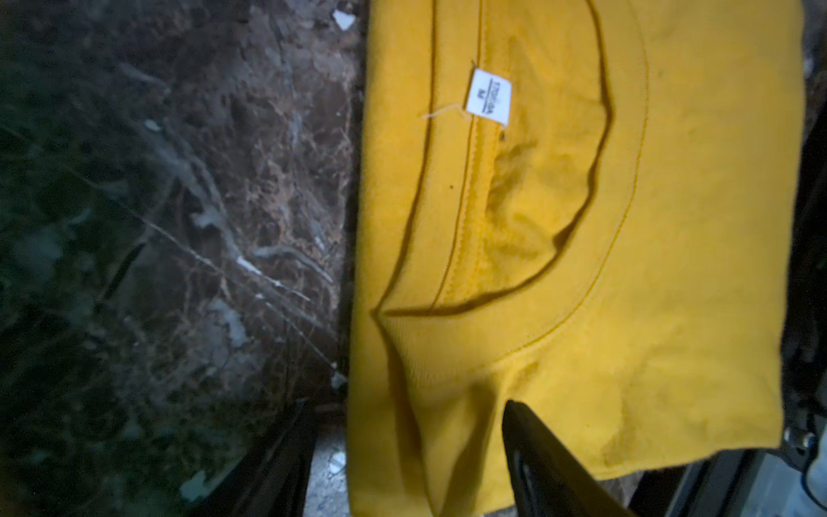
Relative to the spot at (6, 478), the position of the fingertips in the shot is higher.
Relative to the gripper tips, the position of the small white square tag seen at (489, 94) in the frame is higher.
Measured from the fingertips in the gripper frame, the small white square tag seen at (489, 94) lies 1.1 inches right, 3.5 inches up and 2.0 inches forward.
